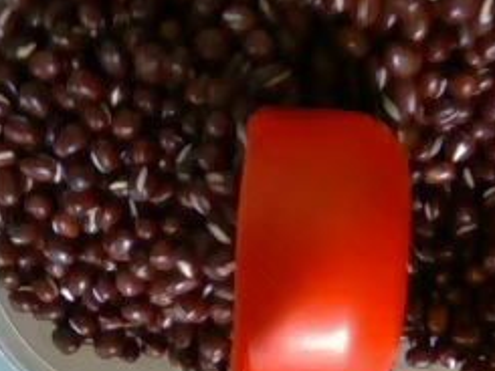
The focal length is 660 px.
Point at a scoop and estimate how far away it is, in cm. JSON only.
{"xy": [324, 206], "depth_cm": 10.2}
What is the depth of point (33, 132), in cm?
13.4
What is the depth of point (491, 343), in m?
0.136
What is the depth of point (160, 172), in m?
0.134
